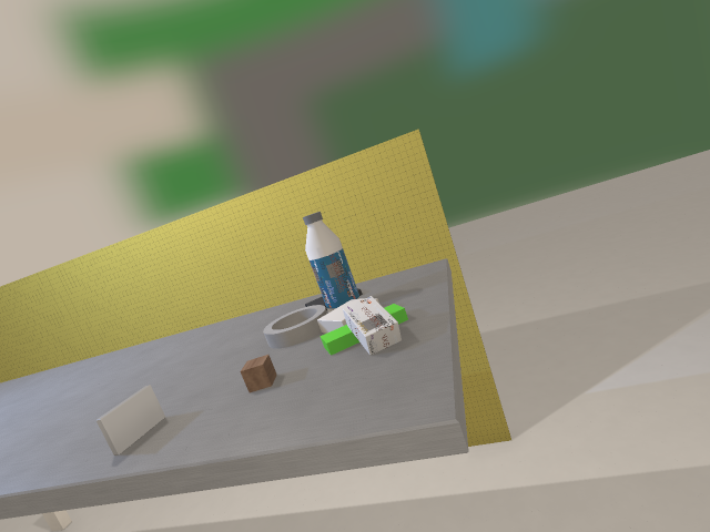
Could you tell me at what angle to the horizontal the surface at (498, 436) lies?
89°
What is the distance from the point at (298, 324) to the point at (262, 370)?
13.4 centimetres
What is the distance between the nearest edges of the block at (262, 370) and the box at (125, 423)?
11.1 centimetres
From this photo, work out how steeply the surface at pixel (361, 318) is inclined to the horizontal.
18°
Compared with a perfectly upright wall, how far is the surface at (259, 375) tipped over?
0°
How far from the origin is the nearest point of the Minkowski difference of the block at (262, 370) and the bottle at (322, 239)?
17.3 centimetres
